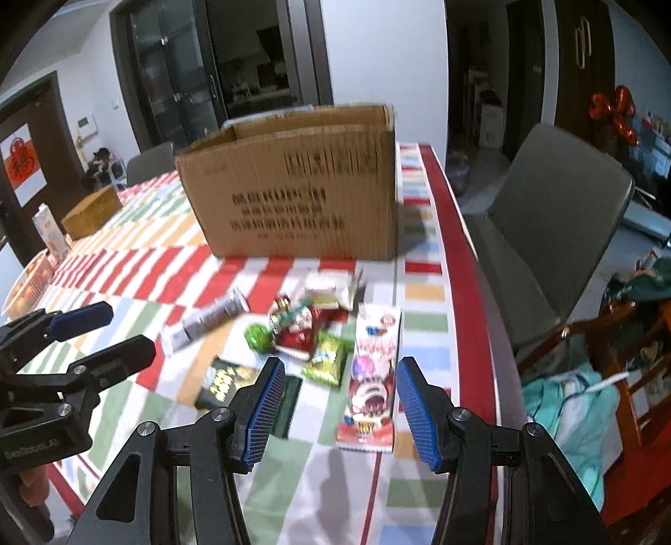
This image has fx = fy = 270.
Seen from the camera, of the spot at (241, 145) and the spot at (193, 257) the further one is the spot at (193, 257).
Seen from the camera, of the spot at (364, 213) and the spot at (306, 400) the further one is the spot at (364, 213).
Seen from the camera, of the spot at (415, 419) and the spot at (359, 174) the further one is the spot at (359, 174).
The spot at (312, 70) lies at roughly 1.166 m from the camera.
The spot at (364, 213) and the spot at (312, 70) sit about 1.415 m from each other.
